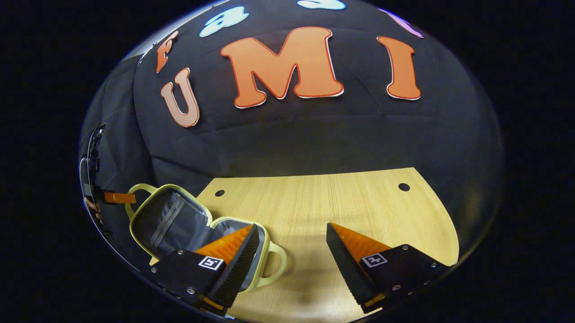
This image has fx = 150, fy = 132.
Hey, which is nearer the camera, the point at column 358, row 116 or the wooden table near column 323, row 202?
The point at column 358, row 116.
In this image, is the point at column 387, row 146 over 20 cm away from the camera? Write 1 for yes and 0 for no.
1
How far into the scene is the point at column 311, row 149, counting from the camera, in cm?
About 55.3 cm.
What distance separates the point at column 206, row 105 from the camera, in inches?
About 17.8 in.
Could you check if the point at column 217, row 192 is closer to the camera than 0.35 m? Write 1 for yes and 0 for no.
0
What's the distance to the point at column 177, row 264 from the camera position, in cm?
About 5.6 cm.
